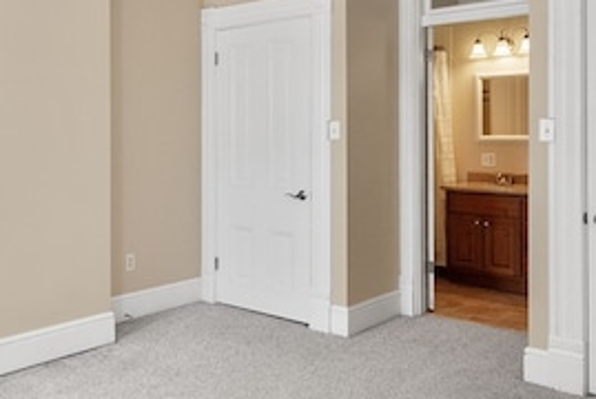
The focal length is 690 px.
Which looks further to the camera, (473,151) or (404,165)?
(473,151)

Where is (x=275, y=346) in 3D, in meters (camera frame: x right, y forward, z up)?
(-0.17, 4.35, -0.87)

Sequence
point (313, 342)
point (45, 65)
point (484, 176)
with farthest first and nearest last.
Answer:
point (484, 176) → point (313, 342) → point (45, 65)

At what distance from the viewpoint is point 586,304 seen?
384cm

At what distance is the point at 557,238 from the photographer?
3.85 m

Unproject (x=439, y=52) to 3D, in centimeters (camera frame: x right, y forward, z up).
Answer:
(111, 579, 122)

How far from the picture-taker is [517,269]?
5.99 metres

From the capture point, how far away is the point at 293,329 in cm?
473

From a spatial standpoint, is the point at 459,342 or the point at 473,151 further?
the point at 473,151

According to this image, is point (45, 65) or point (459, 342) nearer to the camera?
point (45, 65)

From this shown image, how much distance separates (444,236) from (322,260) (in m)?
2.06

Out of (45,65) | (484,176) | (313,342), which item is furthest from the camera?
(484,176)

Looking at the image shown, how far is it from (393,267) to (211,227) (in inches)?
51.9

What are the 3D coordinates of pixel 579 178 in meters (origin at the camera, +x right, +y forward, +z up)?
(1.35, 3.77, 0.13)

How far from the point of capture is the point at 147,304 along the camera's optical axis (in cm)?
483

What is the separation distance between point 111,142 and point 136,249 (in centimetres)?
78

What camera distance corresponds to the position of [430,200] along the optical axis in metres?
5.19

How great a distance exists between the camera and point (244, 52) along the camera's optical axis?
16.3 ft

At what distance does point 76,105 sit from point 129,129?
736mm

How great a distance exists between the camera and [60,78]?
3.75 m

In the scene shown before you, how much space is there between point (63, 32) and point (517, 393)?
304 centimetres

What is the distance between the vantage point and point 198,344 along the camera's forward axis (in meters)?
4.28

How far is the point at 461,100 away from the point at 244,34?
8.46ft
